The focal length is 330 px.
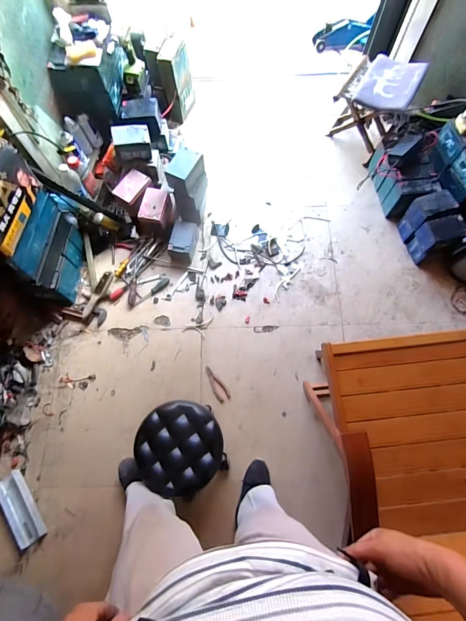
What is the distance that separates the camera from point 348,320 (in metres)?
1.418

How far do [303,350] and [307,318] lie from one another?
14.1 cm

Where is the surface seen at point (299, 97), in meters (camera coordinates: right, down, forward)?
(0.370, -1.184, 1.823)

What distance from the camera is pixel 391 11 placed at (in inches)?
59.35

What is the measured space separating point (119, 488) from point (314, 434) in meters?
0.753

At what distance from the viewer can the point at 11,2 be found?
108.5 centimetres

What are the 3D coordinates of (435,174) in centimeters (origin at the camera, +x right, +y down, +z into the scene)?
(85.9, -57.7, 139.4)

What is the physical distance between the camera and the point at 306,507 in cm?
117.2

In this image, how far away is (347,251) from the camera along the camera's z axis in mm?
1511

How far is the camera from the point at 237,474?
1.232m

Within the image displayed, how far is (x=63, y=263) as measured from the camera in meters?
1.364

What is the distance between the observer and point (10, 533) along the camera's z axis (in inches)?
45.28

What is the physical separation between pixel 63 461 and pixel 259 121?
6.150 ft

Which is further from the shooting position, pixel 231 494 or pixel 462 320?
pixel 462 320

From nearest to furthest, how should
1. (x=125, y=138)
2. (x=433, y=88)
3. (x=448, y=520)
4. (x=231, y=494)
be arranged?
(x=448, y=520) < (x=231, y=494) < (x=125, y=138) < (x=433, y=88)

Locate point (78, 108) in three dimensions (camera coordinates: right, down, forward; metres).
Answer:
(-0.648, -0.849, 1.378)

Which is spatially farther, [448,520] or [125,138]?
[125,138]

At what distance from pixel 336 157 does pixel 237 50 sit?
3.595 feet

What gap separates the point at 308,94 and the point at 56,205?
1463mm

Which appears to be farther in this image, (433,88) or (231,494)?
(433,88)

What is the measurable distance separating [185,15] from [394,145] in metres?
1.752

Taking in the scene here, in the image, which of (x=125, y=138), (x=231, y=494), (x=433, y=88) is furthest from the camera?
(x=433, y=88)

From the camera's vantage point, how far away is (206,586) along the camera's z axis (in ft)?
1.182
